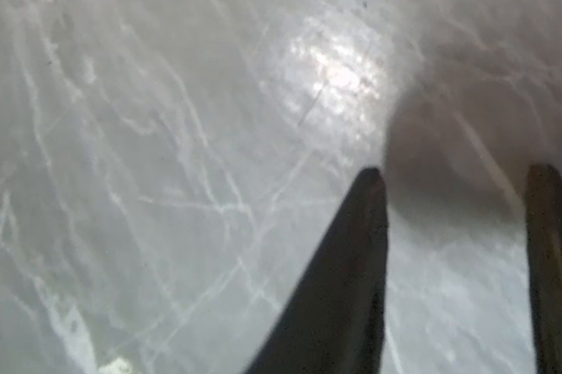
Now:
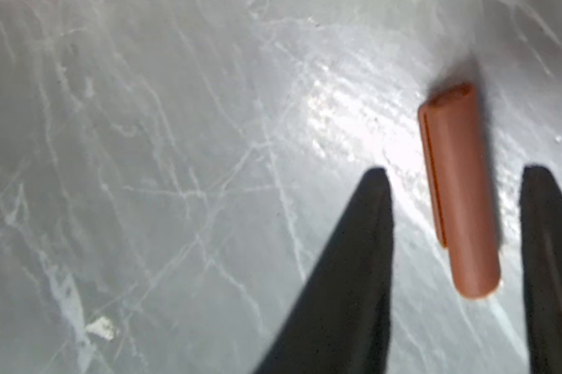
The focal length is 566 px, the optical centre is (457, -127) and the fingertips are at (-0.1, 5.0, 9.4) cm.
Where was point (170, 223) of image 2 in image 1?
[203, 244]
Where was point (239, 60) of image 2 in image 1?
[292, 33]
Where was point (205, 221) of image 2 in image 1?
[250, 242]
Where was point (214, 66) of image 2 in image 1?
[259, 41]
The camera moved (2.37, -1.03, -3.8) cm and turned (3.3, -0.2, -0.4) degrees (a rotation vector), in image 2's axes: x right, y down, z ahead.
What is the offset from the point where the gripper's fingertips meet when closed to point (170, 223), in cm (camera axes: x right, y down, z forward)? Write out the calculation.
Same point in image 1: (203, 244)
Lens distortion: small
Corrected for the turn = (203, 244) rotated by (-3.3, 0.2, 0.4) degrees = (192, 290)
Disparity in y = 290 - 223 = 67 px
Pixels from centre = 290 - (-127) = 417 px
Depth = (focal length · move down - pixels from centre · move ahead) / disparity = (566 · (-1.03) - 417 · (-3.8)) / 67 = (-582.98 - (-1584.6)) / 67 = 1001.62 / 67 = 14.9 cm
Right of the camera ≈ -7.6 cm
Down from the camera ≈ 8.6 cm
From the fingertips = (right, down, depth) - fingertips = (-7.6, 8.6, 14.9) - (-0.1, 5.0, 9.4) = (-7.5, 3.6, 5.5) cm
Would the fingertips close on that exact spot? no
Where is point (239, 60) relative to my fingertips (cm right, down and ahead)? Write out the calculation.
Same point in image 1: (292, 33)
Lens distortion: small
Corrected for the turn = (292, 33) rotated by (-3.3, 0.2, 0.4) degrees = (290, 67)
Disparity in x = 290 - 239 = 51 px
Pixels from centre = 290 - 457 = -167 px
Depth = (focal length · move right - pixels from centre · move ahead) / disparity = (566 · 2.37 - (-167) · (-3.8)) / 51 = (1341.42 - 634.6) / 51 = 706.82 / 51 = 13.9 cm
Right of the camera ≈ -5.3 cm
Down from the camera ≈ 4.3 cm
From the fingertips = (right, down, depth) - fingertips = (-5.3, 4.3, 13.9) - (-0.1, 5.0, 9.4) = (-5.2, -0.7, 4.5) cm
Would the fingertips close on that exact spot? no
